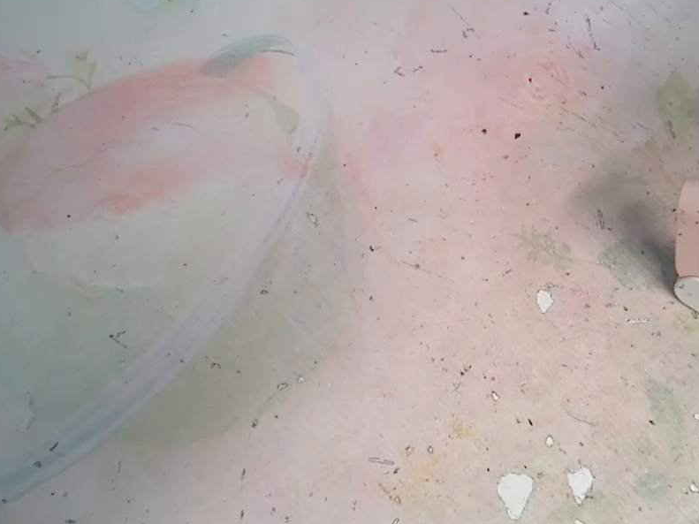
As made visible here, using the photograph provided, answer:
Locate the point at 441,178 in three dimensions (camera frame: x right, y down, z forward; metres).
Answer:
(0.056, -0.044, 0.351)

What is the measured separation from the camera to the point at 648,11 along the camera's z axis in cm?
40.2

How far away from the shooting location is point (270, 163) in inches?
13.94

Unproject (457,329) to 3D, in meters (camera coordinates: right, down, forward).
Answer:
(0.060, 0.036, 0.316)

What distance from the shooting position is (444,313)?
32.0 cm

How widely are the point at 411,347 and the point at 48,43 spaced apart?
10.31 inches

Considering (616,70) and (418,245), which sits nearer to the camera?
(418,245)

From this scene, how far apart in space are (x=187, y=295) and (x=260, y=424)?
74mm

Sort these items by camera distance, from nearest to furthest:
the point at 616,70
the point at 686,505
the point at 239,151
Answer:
the point at 686,505, the point at 239,151, the point at 616,70

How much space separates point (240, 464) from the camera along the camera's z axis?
29.2 cm

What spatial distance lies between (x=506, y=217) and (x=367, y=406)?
0.13 m

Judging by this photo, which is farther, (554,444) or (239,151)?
(239,151)

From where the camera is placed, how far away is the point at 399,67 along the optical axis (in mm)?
380

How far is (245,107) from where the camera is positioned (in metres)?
0.37

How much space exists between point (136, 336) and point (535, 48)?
11.41 inches

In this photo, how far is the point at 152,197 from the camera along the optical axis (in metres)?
0.35

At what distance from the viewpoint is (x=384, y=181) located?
35.0cm

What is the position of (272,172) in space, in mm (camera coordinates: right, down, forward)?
(-39, -44, 352)

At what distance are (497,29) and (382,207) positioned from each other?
0.15m

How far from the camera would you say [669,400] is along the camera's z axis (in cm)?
30.0

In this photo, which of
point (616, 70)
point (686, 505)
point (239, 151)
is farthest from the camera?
point (616, 70)

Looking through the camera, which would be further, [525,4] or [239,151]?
[525,4]

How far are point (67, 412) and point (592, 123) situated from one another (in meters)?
0.33
